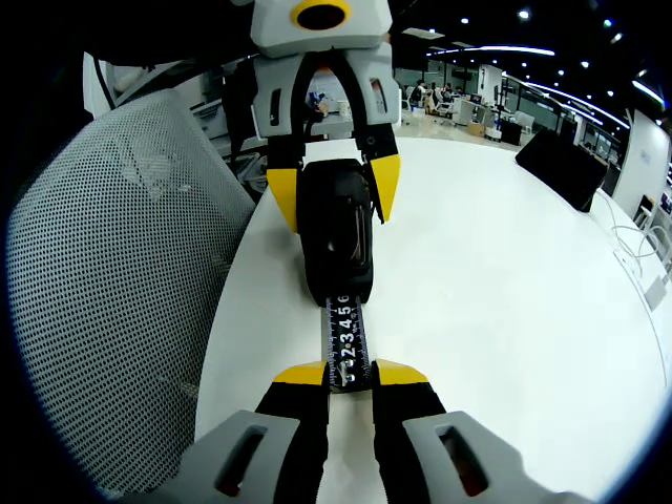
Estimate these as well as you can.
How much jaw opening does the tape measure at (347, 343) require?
2.2 centimeters.

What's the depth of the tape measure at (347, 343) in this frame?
12.4 centimeters.

